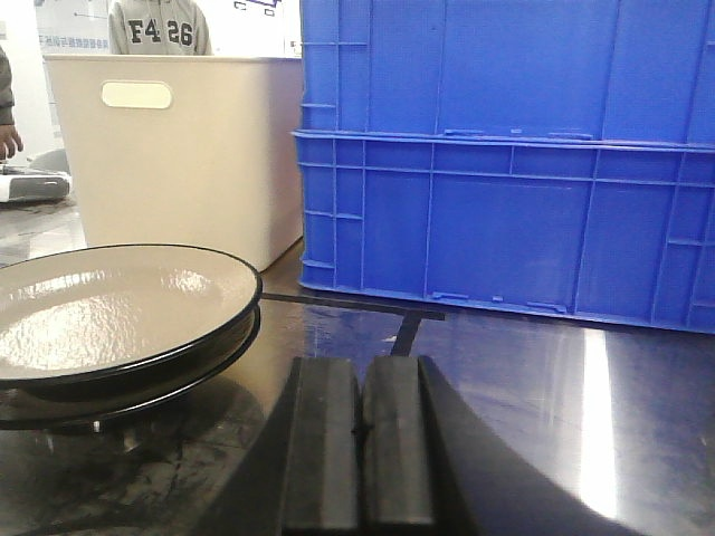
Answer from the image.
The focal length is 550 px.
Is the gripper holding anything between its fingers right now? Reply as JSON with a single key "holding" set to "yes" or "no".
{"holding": "no"}

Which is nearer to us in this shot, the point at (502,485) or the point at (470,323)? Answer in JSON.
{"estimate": "point at (502,485)"}

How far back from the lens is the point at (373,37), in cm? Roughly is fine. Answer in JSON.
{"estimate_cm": 50}

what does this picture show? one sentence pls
A gripper's view of a glossy dark table with dark-rimmed cream plates, a cream bin and blue plastic crates.

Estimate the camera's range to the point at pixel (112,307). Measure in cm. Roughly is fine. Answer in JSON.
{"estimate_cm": 42}

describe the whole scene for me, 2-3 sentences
A dark, shiny tabletop holds cream-coloured plates with dark rims on the left, with a cream plastic bin behind them and blue plastic crates on the right. Dark gripper fingers reach in from the bottom centre. In the background at the upper left, part of a person in a grey hoodie shows above the bin, and someone's hand is visible at the edge.

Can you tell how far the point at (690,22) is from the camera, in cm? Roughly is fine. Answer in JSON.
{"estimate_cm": 44}

